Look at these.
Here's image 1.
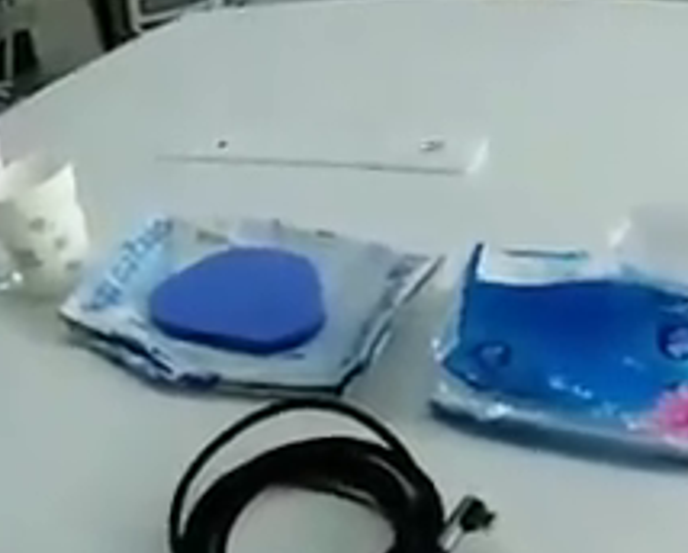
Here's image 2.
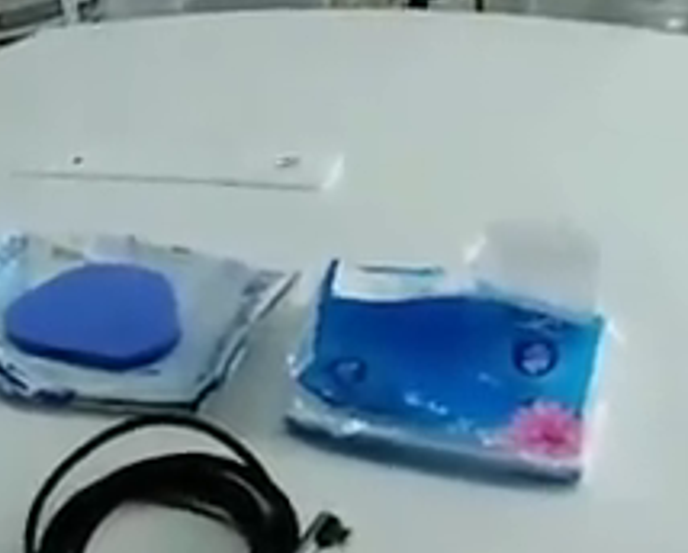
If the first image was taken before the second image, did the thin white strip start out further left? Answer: no
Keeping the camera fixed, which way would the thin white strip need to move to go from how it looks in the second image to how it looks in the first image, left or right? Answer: right
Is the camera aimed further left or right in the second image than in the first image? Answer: right
